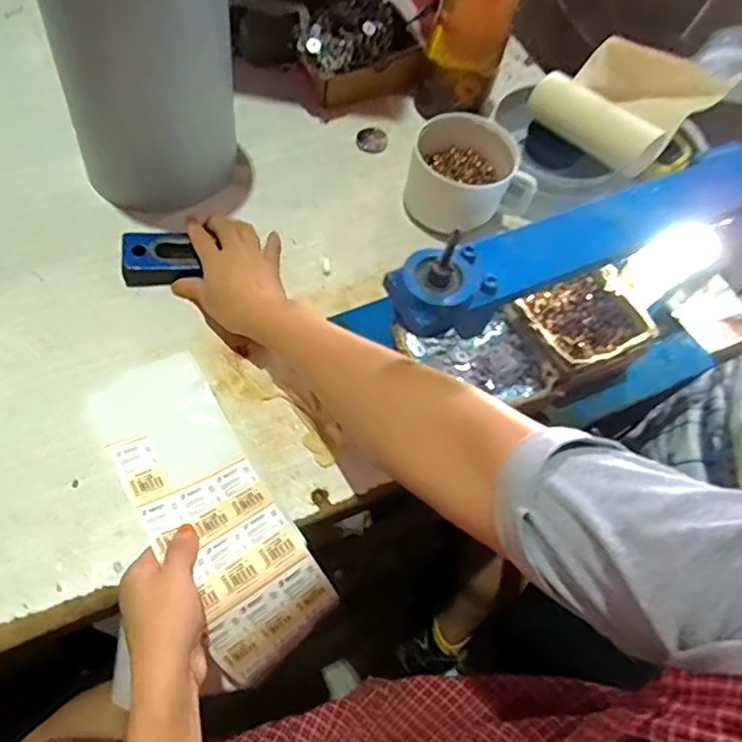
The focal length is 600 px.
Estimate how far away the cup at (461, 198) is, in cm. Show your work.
Edge pixels: (403, 187), (535, 187)
Real size: about 14.6 cm
Size in the image = 535 - 403 = 132 px
Depth = focal length * real size / size in the image = 600 * 14.6 / 132 = 66.4 cm
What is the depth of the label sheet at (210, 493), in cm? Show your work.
Edge pixels: (143, 364), (287, 654)
Real size: about 27.3 cm
Size in the image = sqrt((287 - 143)^2 + (654 - 364)^2) = 324 px
Depth = focal length * real size / size in the image = 600 * 27.3 / 324 = 50.6 cm
